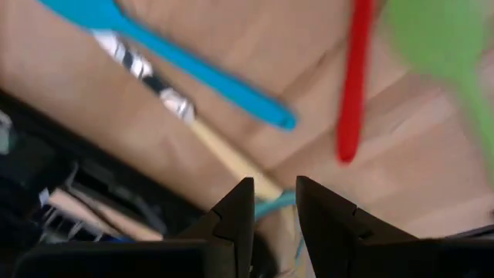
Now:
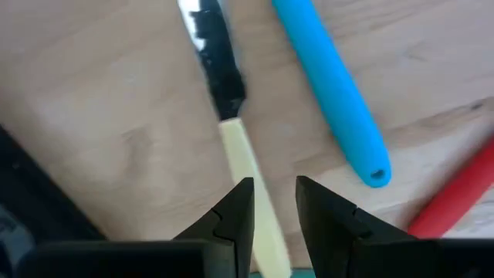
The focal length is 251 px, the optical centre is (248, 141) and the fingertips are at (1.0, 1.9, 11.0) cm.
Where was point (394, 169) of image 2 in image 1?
[299, 114]
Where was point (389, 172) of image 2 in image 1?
[292, 119]
